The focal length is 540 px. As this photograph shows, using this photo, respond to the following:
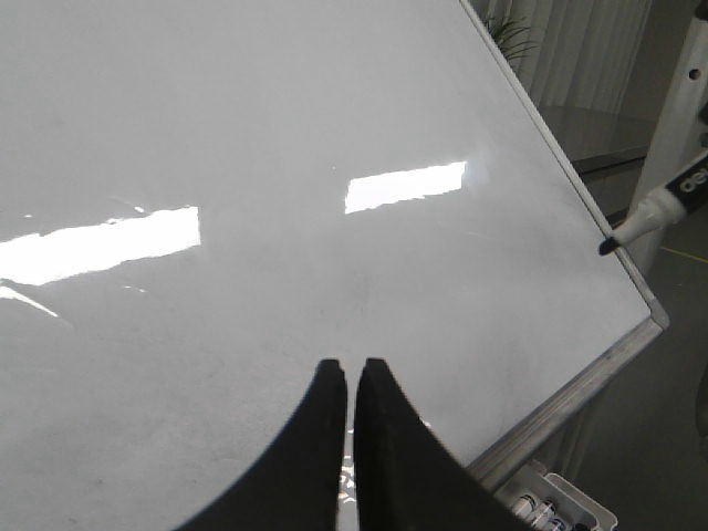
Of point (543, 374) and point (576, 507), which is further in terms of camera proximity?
point (576, 507)

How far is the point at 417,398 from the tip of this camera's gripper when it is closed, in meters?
0.222

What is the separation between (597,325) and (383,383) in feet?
1.446

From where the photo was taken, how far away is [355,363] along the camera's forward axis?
1.021ft

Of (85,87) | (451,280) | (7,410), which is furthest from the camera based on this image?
(451,280)

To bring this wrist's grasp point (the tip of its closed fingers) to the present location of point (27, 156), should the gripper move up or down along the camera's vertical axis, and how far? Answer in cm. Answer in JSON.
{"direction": "up", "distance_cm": 7.3}

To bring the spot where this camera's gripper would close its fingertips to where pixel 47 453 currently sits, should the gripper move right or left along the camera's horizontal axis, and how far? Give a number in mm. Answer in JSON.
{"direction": "left", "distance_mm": 118}

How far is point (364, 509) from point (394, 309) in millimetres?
263

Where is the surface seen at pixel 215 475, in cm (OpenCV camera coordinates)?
(-6.2, 10.3, 24.4)

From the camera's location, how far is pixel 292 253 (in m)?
0.319

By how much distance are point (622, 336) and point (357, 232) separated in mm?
299

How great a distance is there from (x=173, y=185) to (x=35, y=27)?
105 mm

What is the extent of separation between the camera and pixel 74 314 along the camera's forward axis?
23.9 centimetres

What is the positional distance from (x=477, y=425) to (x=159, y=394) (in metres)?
0.197

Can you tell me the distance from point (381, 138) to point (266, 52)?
10.4 cm

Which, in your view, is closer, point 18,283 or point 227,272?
point 18,283

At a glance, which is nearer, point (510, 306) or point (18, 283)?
point (18, 283)

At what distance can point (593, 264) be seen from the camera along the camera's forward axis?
0.530 m

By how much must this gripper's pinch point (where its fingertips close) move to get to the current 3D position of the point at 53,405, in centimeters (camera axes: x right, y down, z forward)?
(-12.0, 3.2, 10.4)

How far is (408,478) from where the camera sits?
0.072 metres

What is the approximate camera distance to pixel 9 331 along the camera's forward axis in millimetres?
222

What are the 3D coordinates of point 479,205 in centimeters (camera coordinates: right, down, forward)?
(10.4, -3.2, 45.4)

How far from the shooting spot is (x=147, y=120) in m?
0.300

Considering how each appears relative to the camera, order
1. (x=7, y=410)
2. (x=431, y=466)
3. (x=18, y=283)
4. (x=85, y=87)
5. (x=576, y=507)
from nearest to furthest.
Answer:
(x=431, y=466), (x=7, y=410), (x=18, y=283), (x=85, y=87), (x=576, y=507)

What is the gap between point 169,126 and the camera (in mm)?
307

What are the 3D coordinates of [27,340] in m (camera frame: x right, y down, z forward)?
(-0.133, 0.039, 0.224)

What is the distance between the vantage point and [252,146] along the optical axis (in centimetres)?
33.7
